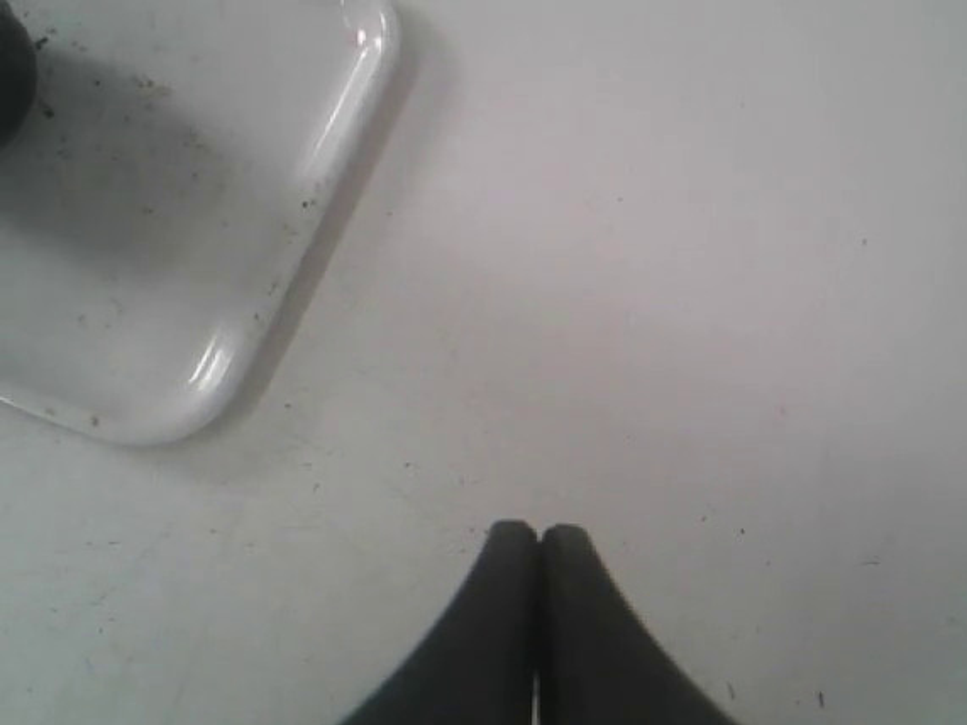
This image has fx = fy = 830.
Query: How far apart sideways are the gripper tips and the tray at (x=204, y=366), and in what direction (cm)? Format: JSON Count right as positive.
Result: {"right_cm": -11.1}
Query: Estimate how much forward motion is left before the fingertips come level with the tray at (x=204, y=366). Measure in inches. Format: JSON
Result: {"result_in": 6.6}
